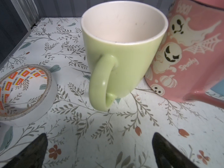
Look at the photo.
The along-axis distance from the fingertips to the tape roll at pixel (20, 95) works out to 87 mm.
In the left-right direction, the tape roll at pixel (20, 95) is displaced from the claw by 130 mm left.
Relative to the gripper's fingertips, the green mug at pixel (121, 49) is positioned 18 mm right, 70 mm up and 19 mm forward.
